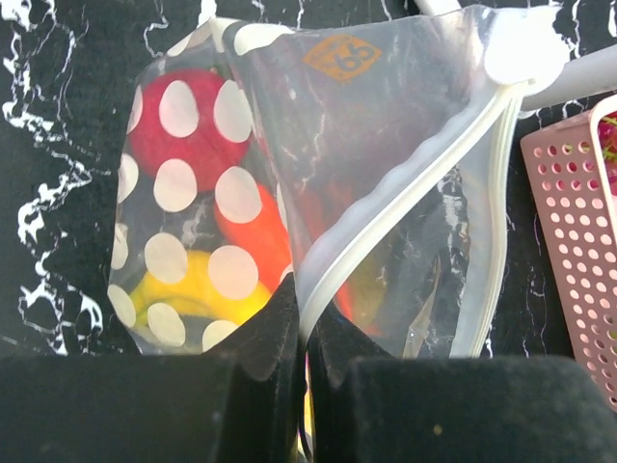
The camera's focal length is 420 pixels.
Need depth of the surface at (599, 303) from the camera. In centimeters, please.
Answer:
34.6 centimeters
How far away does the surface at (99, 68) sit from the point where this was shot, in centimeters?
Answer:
28.7 centimeters
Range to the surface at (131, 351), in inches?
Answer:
12.1 inches
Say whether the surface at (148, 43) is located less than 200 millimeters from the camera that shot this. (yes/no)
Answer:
No
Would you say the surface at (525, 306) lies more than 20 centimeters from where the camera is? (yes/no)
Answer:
Yes
